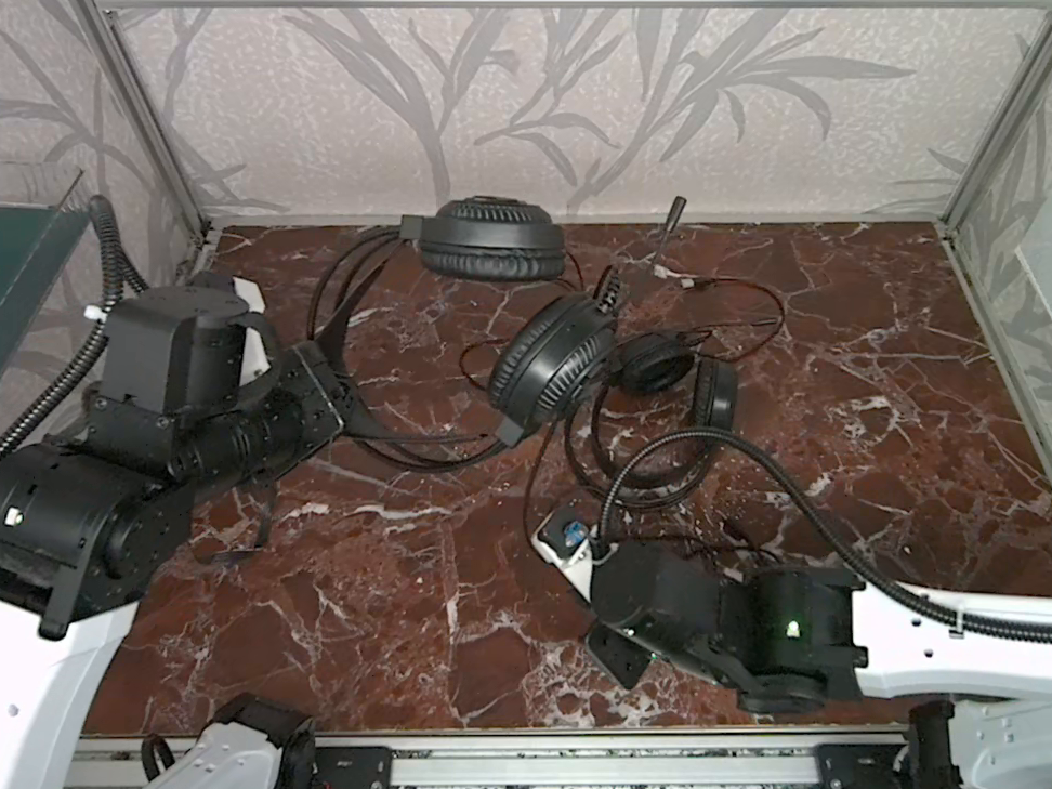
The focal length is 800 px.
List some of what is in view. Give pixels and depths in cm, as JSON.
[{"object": "small headphones black cable", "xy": [687, 283], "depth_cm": 115.7}]
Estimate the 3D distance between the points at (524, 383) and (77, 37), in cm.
81.0
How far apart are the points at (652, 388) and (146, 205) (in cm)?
76.6
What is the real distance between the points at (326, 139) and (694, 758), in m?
0.907
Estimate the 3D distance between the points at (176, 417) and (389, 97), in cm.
76.5
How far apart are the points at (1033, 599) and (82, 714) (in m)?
0.521
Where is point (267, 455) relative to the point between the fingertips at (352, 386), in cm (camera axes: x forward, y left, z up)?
-13.2, 2.1, -2.7
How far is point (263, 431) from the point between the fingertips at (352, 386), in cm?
13.7
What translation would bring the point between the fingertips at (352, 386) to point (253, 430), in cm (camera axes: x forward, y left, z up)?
-14.2, 2.6, -1.0
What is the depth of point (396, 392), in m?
1.052
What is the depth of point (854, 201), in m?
1.265
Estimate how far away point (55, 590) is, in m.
0.357
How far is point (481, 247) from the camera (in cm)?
51.2
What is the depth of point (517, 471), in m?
0.973
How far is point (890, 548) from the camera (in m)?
0.913
